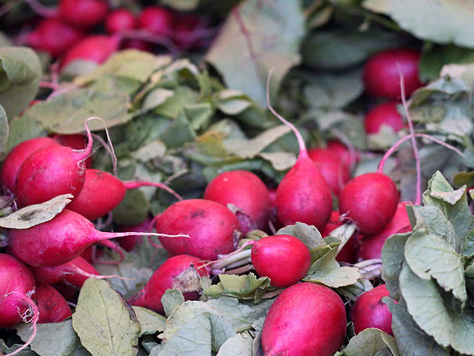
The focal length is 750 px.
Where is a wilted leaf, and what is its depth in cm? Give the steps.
Position in the image: (436, 262)
Opposite edges: (409, 237), (466, 294)
Span in the image = sqrt((466 - 409)**2 + (294 - 237)**2) = 81 px
Real span ~ 4.0 cm
Depth = focal length * real span / span in the image = 750 * 4.0 / 81 = 37.0 cm
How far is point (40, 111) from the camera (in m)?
0.537
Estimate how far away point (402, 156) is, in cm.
55.0
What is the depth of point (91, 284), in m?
0.434
